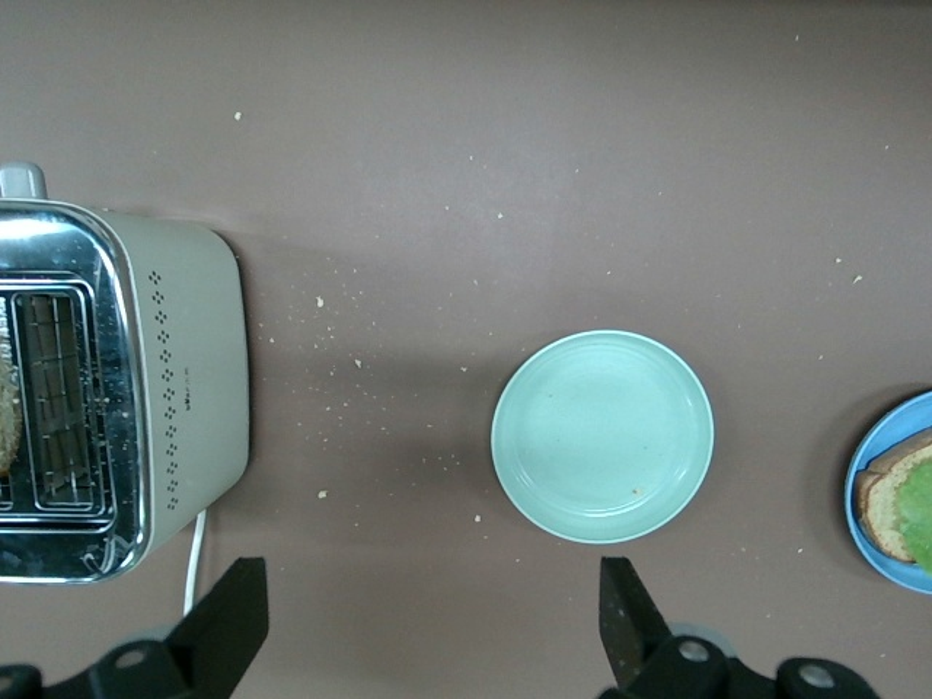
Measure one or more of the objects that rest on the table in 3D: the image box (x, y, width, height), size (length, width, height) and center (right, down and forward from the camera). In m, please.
- blue plate: [491, 331, 223, 212]; [0.194, 0.192, 0.018]; [0.123, 0.081, 0.515] m

